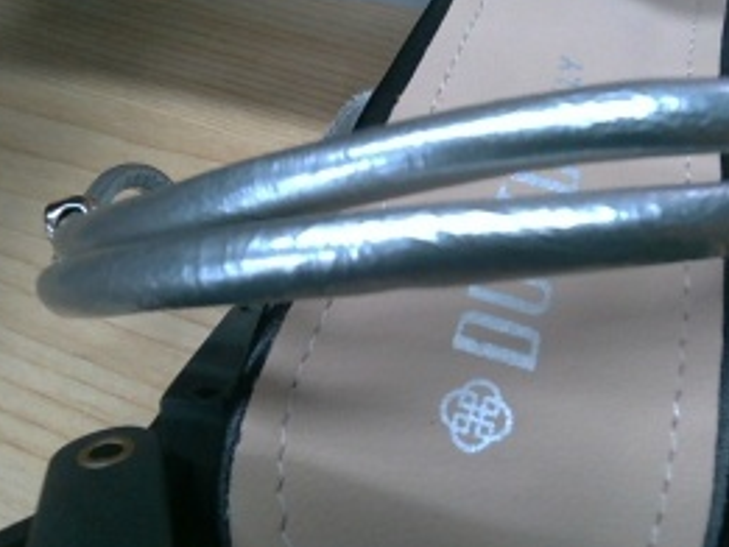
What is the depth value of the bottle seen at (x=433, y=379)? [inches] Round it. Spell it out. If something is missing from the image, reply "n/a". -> n/a
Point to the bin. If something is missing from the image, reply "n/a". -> n/a
Quick one: depth of the sandal seen at (x=495, y=425)? [inches] Round it. Spell it out. If something is missing from the image, reply "n/a". -> two inches
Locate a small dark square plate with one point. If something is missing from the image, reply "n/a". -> n/a
